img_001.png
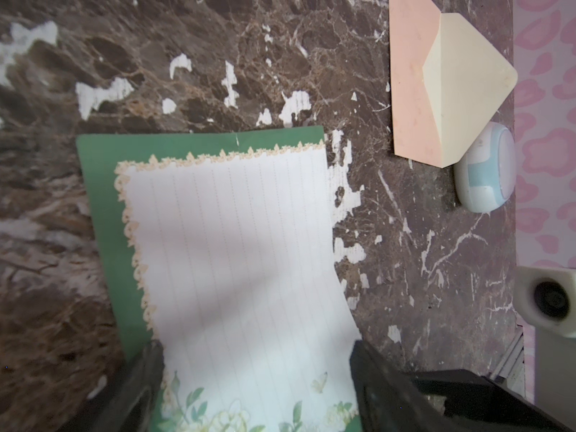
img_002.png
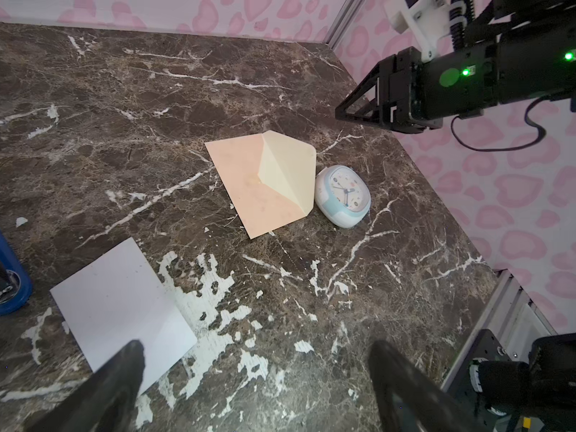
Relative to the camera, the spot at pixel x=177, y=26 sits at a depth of 17.9 inches.
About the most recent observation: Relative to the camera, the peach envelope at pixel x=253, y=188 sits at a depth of 14.6 inches.
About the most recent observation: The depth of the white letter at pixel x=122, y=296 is 8.7 inches.
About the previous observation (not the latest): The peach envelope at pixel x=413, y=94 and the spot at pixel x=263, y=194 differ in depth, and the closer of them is the spot at pixel x=263, y=194.
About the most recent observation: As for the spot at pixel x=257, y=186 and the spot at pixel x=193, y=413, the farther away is the spot at pixel x=257, y=186.
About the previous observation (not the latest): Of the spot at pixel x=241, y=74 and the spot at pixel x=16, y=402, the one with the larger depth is the spot at pixel x=241, y=74.
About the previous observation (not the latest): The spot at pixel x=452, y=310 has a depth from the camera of 12.5 inches.
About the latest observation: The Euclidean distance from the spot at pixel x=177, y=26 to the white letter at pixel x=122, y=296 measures 19.4 inches.
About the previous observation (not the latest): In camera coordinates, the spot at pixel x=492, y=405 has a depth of 6.6 inches.
